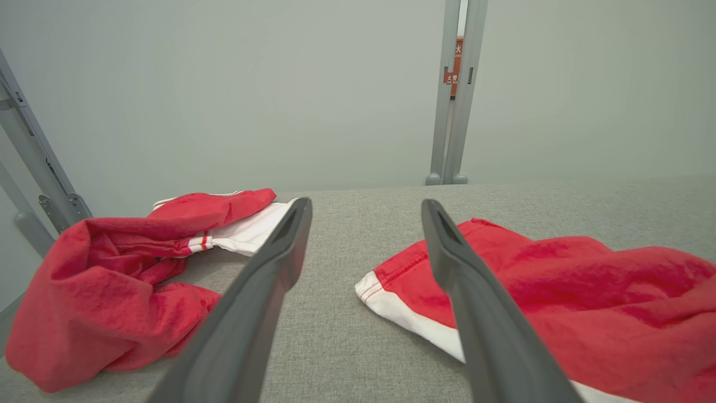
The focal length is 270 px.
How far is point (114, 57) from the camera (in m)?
0.563
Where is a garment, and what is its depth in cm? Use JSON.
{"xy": [103, 319], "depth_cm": 15.0}
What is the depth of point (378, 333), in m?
0.204
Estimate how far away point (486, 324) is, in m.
0.062
